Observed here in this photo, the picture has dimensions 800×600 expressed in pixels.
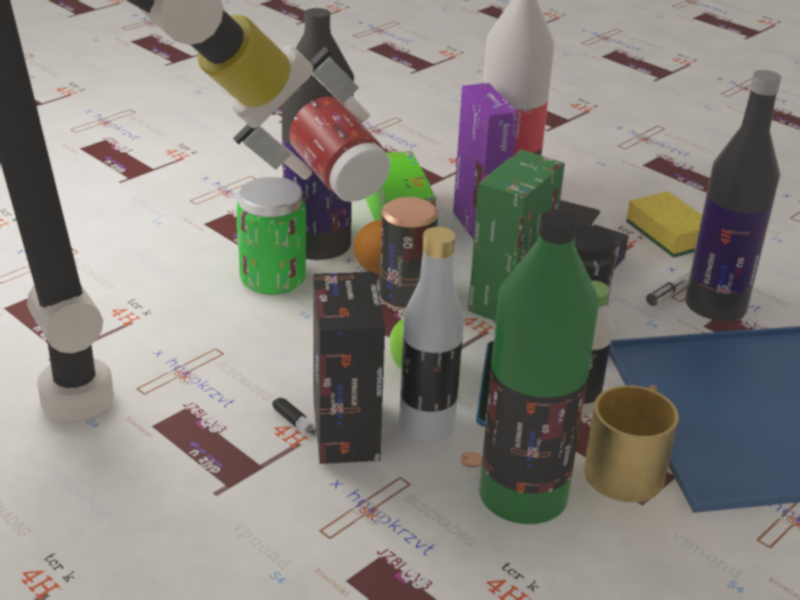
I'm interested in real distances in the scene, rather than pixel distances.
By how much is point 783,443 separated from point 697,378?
0.418 feet

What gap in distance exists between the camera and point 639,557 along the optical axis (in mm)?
1109

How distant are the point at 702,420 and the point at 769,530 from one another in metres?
0.163

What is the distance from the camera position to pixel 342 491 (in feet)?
3.830

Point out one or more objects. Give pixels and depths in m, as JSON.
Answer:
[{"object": "jar", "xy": [271, 235], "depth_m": 1.395}, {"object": "box", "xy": [480, 145], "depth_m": 1.498}]

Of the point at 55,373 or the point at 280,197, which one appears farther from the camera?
the point at 280,197

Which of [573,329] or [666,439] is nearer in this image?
[573,329]

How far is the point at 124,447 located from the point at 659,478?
1.755ft

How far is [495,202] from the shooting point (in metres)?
1.337

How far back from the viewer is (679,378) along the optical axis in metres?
1.335

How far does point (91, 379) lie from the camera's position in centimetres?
123.9

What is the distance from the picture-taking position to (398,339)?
1.292m

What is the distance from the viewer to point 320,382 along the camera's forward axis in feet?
3.740

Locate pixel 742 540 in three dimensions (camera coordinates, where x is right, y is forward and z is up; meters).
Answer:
(0.325, 1.132, -0.228)

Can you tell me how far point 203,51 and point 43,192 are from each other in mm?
197

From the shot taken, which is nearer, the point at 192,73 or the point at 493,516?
the point at 493,516

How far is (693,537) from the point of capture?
113.3 centimetres

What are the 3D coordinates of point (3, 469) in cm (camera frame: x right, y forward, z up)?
(-39.0, 117.5, -16.7)
